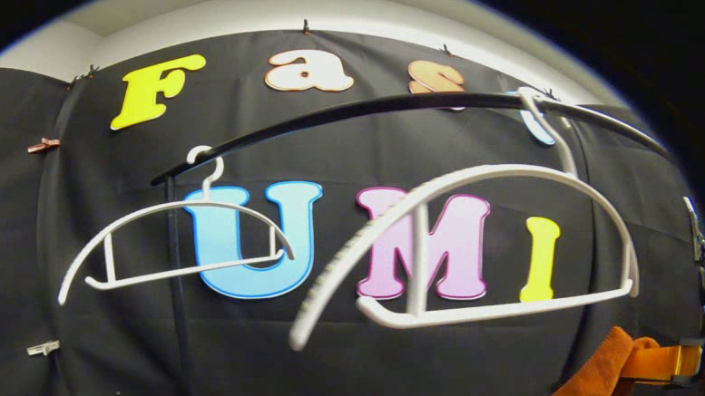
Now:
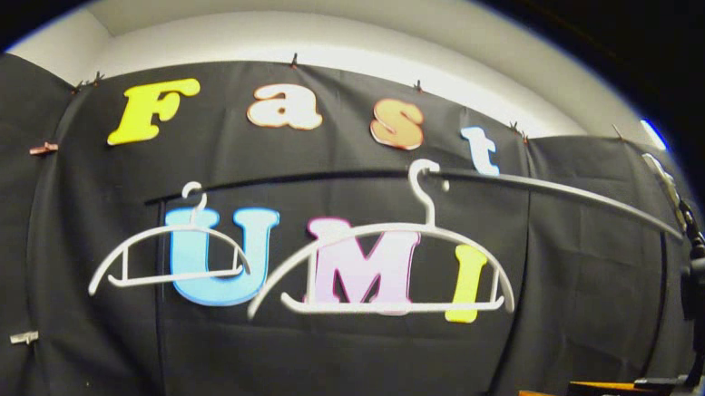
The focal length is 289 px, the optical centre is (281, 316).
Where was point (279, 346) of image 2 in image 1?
[330, 343]
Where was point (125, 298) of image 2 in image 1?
[147, 297]
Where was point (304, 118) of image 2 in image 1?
[332, 80]
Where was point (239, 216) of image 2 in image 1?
[272, 191]
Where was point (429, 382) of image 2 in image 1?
[502, 377]
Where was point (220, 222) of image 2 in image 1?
[251, 200]
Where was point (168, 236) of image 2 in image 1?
[186, 217]
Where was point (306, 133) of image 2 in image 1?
[337, 95]
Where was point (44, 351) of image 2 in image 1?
[66, 361]
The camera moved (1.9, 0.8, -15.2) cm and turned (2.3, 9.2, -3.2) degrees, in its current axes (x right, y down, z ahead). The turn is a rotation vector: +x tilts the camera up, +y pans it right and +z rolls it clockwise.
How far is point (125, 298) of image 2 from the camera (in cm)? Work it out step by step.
In image 1: (147, 297)
Lens distortion: too large to triangulate
Estimated depth ≈ 81.7 cm
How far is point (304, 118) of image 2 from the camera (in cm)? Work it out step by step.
In image 1: (332, 80)
Lens distortion: too large to triangulate
Estimated depth ≈ 75.6 cm
